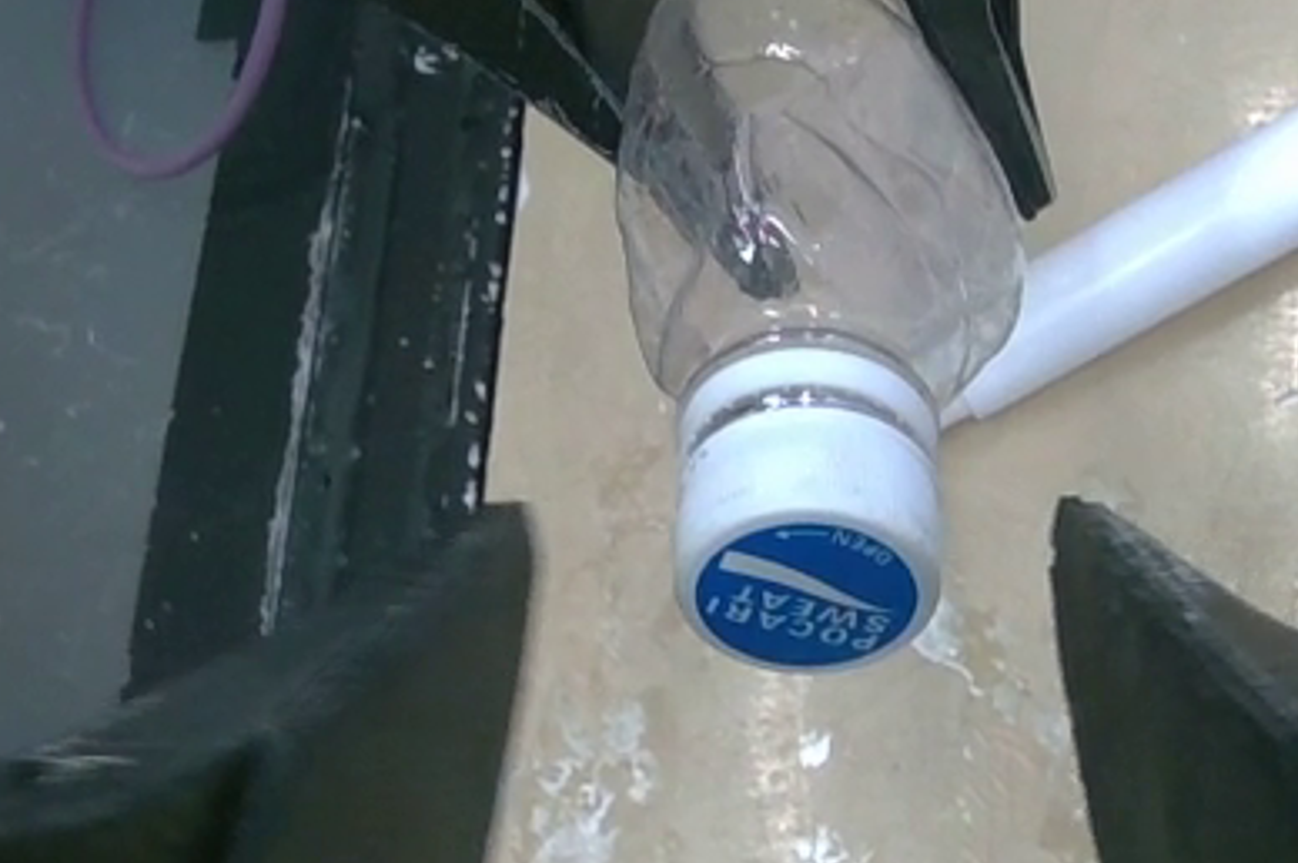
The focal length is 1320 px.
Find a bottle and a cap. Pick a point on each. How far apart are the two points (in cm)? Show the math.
Bottle: at (817, 205), depth ≈ 16.6 cm
Cap: at (811, 480), depth ≈ 13.6 cm
Offset in the image plane ≈ 3.2 cm
Depth offset = 16.6 − 13.6 = 3.0 cm
Distance = √(offset in the image plane² + depth offset²) = √(3.2² + 3.0²) = 4.4 cm
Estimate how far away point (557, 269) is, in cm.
42.0
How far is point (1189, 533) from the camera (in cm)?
35.6
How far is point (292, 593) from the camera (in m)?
0.402
